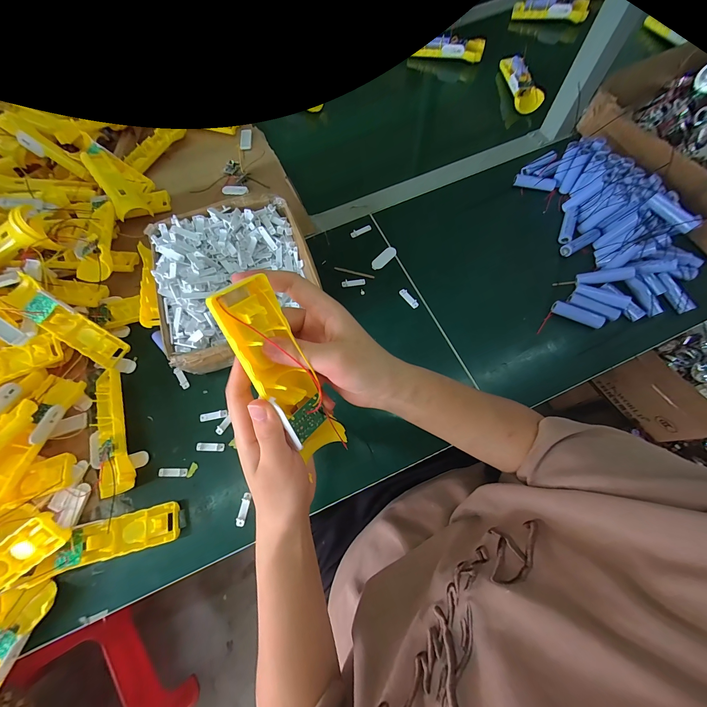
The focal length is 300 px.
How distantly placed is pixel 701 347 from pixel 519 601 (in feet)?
2.764

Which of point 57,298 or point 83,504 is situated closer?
point 83,504

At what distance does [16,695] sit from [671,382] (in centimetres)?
150.5

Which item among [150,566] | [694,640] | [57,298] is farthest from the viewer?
[57,298]

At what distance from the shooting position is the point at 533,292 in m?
0.458

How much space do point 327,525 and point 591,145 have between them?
71.2cm

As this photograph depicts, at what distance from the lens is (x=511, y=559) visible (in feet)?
0.788

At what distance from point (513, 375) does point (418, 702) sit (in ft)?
1.131

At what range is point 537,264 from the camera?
0.481 metres

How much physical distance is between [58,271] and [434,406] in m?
0.593

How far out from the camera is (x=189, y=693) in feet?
2.747

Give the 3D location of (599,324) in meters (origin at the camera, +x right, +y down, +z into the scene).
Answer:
(0.340, -0.041, 0.415)

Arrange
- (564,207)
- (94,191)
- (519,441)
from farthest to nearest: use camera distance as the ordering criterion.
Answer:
(94,191) > (564,207) > (519,441)

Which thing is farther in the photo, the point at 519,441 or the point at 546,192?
the point at 546,192

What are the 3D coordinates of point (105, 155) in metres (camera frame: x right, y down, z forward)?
(-0.445, -0.355, 0.538)

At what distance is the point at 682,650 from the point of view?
137 millimetres

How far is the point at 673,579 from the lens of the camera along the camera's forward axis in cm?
15.8

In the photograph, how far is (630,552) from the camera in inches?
7.28

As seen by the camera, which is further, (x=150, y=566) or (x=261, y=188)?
(x=261, y=188)

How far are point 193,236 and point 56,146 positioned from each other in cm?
39.9

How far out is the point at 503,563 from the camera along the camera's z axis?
0.241m

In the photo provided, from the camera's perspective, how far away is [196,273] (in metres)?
0.407

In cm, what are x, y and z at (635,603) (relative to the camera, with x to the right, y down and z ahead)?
(15.2, 13.5, 16.2)
